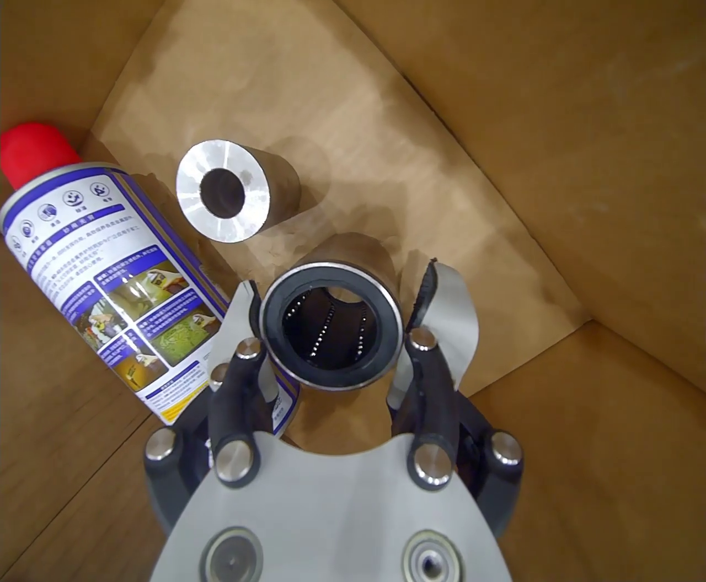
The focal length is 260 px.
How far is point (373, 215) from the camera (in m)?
0.14
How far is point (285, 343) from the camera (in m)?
0.10
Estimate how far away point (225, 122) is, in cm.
13.5
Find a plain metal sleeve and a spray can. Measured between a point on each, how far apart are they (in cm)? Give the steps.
Plain metal sleeve: at (231, 190), depth ≈ 10.8 cm
Spray can: at (100, 266), depth ≈ 10.5 cm
Difference across the image ≈ 6.2 cm
Depth difference = 10.8 − 10.5 = 0.3 cm
Total distance = √(difference across the image² + depth difference²) = √(6.2² + 0.3²) = 6.2 cm
